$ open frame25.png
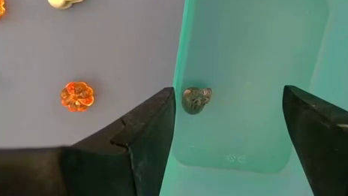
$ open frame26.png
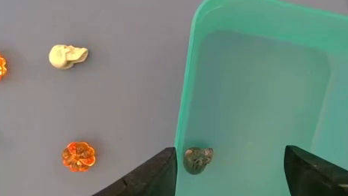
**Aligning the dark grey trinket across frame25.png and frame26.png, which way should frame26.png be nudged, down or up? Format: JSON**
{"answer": "up"}

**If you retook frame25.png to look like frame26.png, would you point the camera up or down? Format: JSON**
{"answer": "up"}

